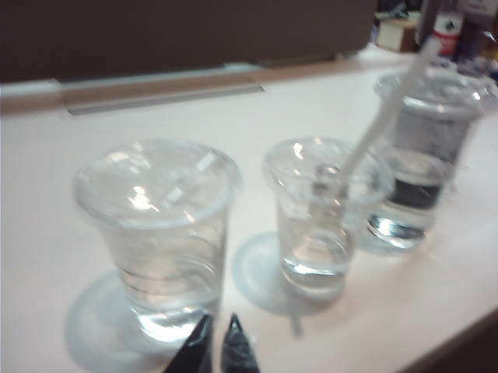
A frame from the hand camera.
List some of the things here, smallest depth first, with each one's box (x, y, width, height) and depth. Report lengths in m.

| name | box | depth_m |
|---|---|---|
| clear plastic cup | [74, 139, 167, 207] | 0.194 |
| clear plastic cup | [263, 137, 131, 163] | 0.244 |
| clear plastic cup | [368, 70, 128, 183] | 0.273 |
| dark monitor | [0, 0, 377, 82] | 0.648 |
| red and white bottle | [433, 0, 31, 58] | 0.914 |
| cardboard box | [376, 19, 42, 34] | 1.122 |

